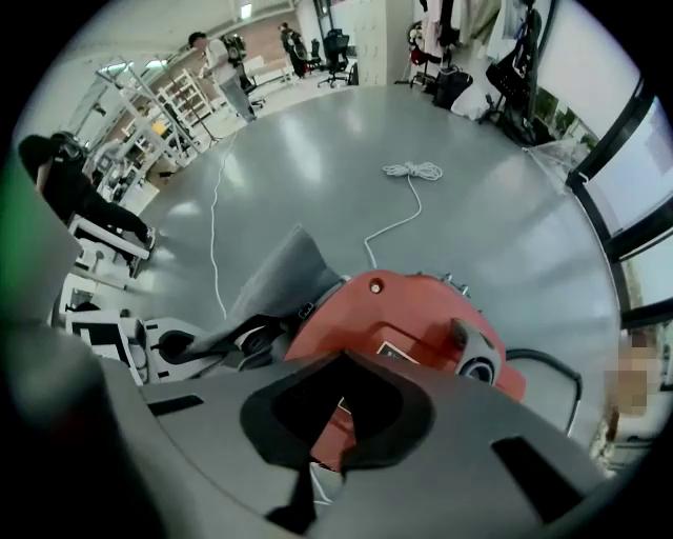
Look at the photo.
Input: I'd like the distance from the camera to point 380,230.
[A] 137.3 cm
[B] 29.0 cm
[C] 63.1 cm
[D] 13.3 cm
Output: [C] 63.1 cm
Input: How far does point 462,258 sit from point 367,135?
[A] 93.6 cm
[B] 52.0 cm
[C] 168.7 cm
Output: [A] 93.6 cm
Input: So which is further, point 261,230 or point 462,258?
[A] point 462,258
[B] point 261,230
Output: [B] point 261,230
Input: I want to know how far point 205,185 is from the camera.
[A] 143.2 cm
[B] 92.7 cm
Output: [B] 92.7 cm
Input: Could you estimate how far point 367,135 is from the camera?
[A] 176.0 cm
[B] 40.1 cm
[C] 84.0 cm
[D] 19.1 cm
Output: [C] 84.0 cm
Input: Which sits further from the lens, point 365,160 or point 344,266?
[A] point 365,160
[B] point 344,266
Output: [A] point 365,160
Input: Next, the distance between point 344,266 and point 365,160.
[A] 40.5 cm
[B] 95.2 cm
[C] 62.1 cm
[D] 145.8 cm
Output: [C] 62.1 cm
